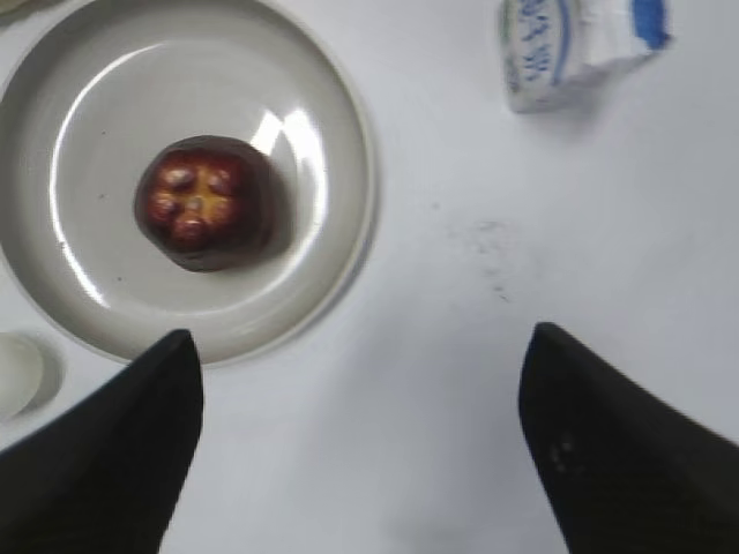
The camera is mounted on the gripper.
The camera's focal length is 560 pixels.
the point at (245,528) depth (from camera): 29.9 centimeters
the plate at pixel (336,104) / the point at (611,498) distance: 23.4 centimeters
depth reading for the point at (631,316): 29.0 centimeters
